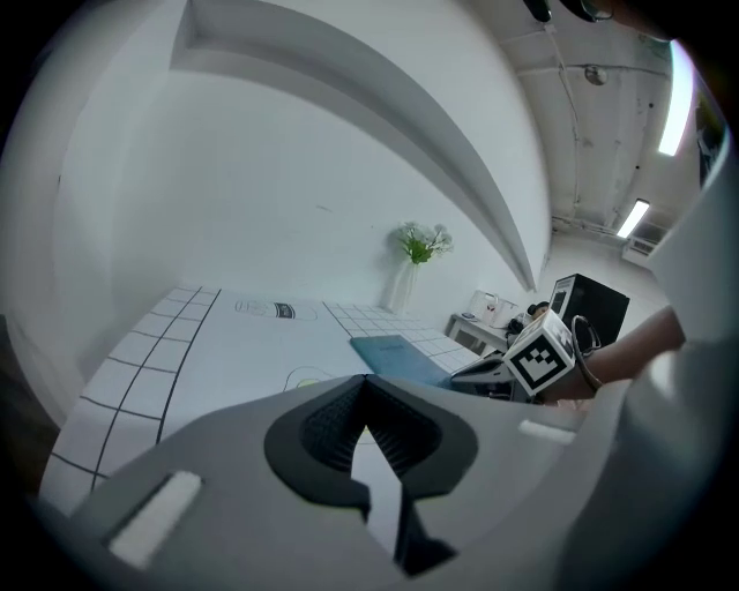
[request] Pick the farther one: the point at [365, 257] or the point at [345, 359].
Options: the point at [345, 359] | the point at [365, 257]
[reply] the point at [365, 257]
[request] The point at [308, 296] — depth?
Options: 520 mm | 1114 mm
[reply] 520 mm
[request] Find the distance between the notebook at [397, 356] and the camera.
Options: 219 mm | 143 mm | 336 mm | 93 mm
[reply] 336 mm
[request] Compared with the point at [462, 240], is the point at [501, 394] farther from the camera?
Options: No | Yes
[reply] No
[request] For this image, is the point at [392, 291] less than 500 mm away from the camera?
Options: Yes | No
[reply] No
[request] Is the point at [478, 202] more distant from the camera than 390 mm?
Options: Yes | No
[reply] Yes
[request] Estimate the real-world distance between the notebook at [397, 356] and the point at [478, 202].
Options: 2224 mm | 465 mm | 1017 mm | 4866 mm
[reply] 1017 mm
